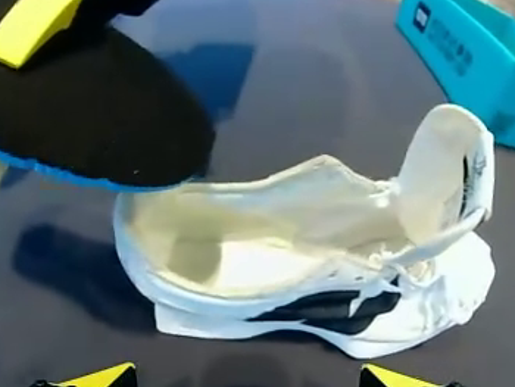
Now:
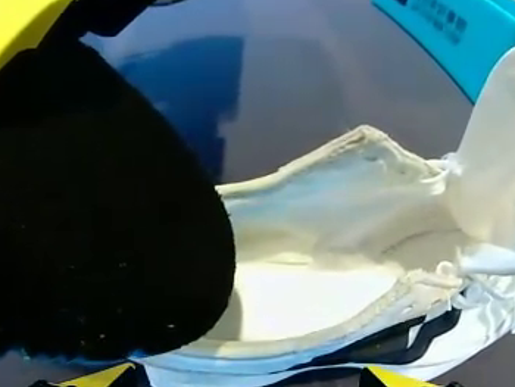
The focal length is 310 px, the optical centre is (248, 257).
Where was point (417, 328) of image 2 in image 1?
[357, 302]
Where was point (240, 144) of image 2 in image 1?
[251, 147]
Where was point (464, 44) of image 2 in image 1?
[468, 77]
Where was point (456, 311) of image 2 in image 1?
[392, 295]
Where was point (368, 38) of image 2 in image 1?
[383, 60]
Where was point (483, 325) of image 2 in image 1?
[421, 315]
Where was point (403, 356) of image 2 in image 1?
[349, 326]
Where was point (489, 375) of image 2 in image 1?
[434, 366]
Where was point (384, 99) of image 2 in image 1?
[384, 120]
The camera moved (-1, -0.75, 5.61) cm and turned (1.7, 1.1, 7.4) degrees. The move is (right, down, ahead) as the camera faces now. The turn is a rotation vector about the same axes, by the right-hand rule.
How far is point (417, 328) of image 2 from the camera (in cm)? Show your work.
Match in image 1: (357, 302)
Lens distortion: too large to triangulate
Depth ≈ 12.2 cm
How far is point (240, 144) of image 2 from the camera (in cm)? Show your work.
Match in image 1: (251, 147)
Lens distortion: too large to triangulate
Depth ≈ 25.2 cm
